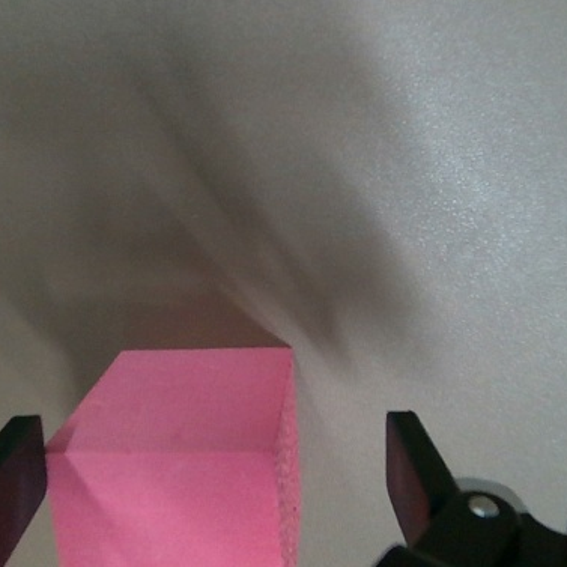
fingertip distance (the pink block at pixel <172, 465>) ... 3.1 cm
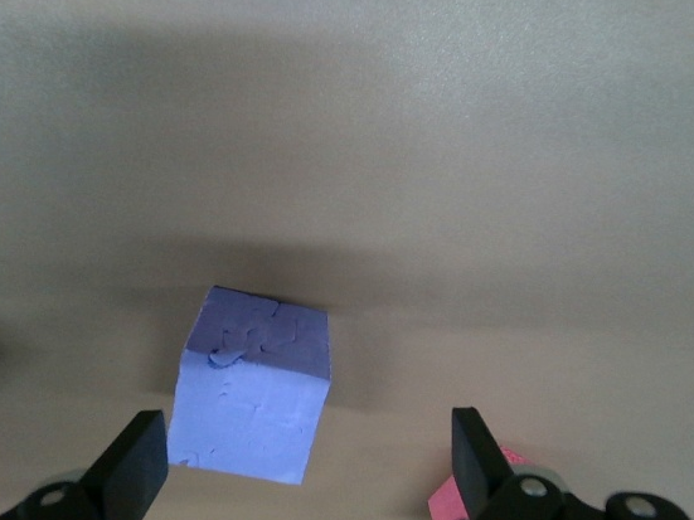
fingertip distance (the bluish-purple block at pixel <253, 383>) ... 4.6 cm
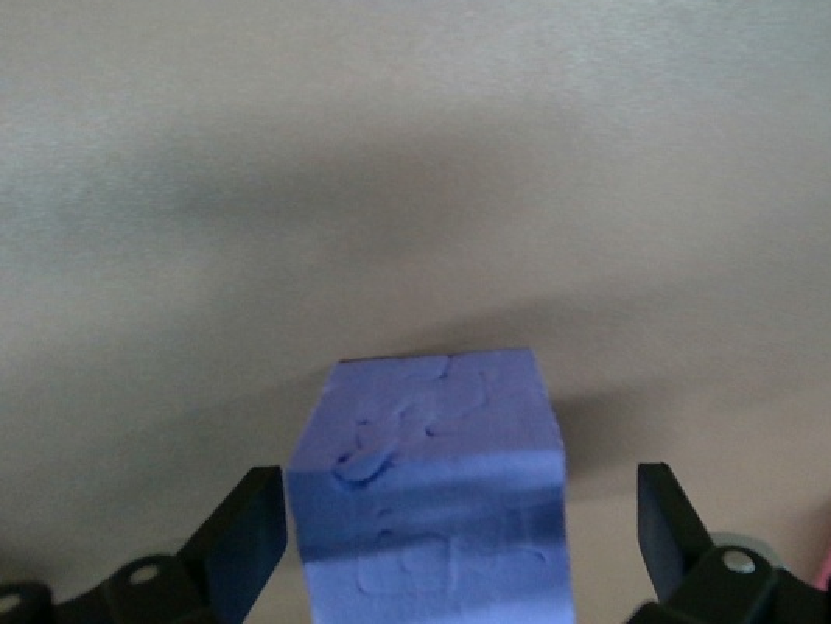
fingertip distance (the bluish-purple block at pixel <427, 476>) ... 3.3 cm
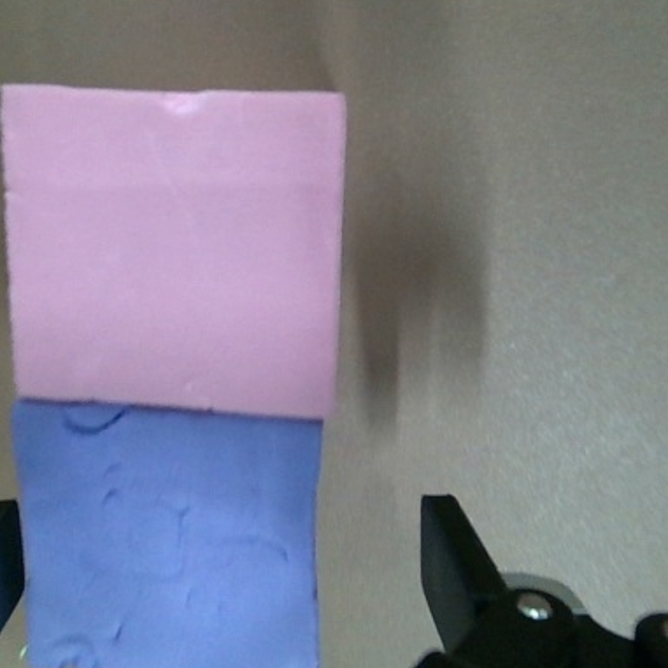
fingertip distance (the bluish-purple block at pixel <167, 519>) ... 3.3 cm
